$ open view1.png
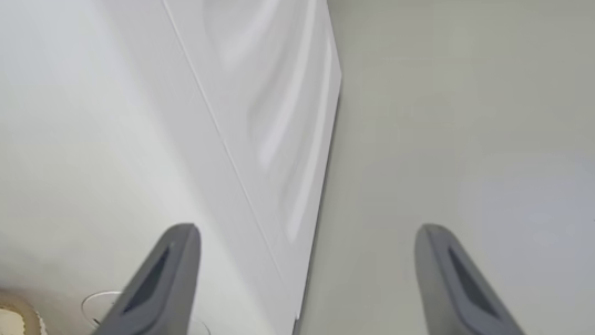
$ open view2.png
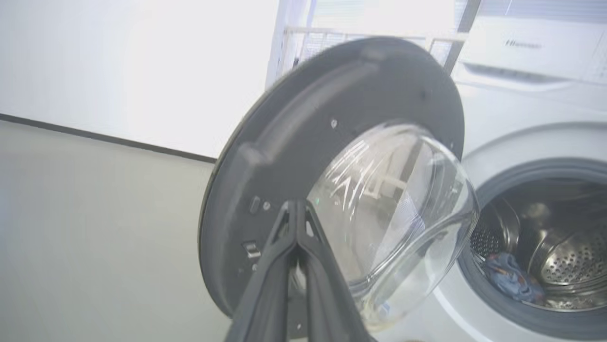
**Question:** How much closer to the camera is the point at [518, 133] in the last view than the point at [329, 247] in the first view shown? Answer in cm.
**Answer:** 14.6 centimeters

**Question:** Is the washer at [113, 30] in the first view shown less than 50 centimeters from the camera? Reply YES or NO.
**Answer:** YES

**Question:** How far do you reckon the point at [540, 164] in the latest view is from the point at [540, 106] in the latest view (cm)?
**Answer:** 9.2 centimeters

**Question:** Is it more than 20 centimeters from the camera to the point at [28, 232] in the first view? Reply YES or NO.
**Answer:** YES

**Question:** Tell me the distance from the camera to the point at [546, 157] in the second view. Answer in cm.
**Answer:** 34.6 centimeters

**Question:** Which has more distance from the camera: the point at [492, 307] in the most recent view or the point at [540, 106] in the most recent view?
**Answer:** the point at [492, 307] in the most recent view

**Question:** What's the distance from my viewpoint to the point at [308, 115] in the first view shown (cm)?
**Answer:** 51.8 centimeters

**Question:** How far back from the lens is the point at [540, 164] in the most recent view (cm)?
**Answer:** 35.2 centimeters

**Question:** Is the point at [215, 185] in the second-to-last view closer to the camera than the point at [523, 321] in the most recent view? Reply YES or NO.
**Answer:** YES

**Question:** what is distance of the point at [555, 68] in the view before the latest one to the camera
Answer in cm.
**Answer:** 61.9 centimeters

